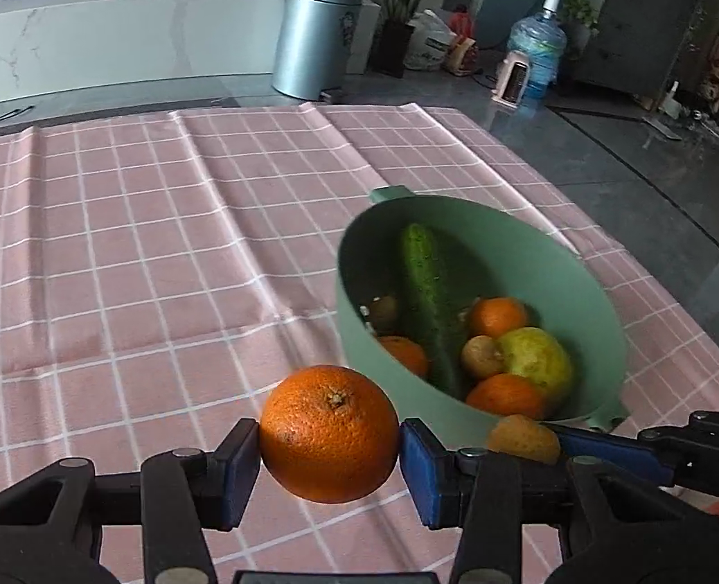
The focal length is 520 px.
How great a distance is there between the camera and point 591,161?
194.2 cm

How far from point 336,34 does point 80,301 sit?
4.796 feet

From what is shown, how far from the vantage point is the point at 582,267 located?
0.356 m

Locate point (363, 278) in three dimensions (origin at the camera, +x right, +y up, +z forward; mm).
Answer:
(3, 9, 352)

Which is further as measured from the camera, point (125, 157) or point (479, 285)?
point (125, 157)

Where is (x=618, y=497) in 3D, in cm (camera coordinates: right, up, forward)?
(5.0, -3.8, 8.4)

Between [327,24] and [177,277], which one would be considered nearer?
[177,277]

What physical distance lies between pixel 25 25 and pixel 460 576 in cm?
173.0

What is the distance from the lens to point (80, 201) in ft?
1.324

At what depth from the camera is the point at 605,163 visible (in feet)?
6.520

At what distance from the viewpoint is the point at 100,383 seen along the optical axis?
28.4 cm

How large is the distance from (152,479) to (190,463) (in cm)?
1.4

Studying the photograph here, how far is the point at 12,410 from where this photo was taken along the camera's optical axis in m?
0.251

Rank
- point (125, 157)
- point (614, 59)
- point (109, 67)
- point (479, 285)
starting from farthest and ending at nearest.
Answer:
point (614, 59)
point (109, 67)
point (125, 157)
point (479, 285)

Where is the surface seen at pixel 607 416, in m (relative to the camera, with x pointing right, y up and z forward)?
(0.134, -0.066, 0.251)

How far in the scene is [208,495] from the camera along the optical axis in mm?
97

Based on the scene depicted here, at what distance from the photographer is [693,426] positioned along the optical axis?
0.161m

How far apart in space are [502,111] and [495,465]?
86.80 inches

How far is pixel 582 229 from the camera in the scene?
57.3 centimetres

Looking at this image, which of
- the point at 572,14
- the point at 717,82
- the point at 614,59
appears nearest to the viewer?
the point at 572,14

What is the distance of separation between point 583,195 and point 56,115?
1736mm

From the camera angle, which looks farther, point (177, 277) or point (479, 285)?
point (479, 285)

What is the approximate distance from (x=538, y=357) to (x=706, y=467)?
169 mm
